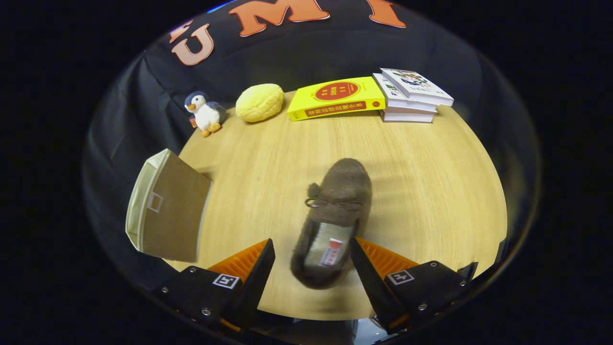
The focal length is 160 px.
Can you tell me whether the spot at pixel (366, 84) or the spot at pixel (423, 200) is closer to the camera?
the spot at pixel (423, 200)
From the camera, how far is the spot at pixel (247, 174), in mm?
367 mm
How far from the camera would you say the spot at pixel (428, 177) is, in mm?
254 mm
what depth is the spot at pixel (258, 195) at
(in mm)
325 mm
